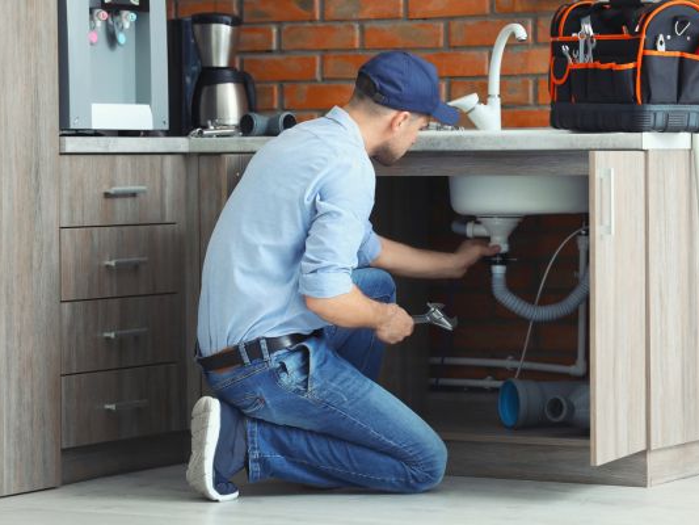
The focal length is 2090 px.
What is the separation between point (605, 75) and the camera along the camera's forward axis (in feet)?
13.6

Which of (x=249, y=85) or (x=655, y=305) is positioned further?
(x=249, y=85)

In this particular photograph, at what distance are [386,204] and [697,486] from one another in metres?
1.04

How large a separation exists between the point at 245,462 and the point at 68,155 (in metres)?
0.76

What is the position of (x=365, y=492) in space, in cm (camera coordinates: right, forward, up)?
(3, 430, -47)

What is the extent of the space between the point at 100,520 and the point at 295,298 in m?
0.57

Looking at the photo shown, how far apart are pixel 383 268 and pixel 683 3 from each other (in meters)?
0.88

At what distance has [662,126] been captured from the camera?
413cm

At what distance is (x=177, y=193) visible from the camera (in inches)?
185

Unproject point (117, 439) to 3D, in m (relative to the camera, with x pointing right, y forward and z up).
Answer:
(-0.51, 4.56, -0.38)

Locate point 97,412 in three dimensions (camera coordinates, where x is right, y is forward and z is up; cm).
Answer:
(-54, 451, -32)

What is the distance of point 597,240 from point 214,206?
1.07m

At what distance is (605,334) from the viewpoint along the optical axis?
157 inches

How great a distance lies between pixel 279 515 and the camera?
3.98 metres

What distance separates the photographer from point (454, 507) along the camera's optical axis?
405cm

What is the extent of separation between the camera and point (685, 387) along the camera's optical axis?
4.38 metres

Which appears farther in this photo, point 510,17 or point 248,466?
point 510,17

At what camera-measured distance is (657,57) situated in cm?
408

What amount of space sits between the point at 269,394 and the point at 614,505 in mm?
702

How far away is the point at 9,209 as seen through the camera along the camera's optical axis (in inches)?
167
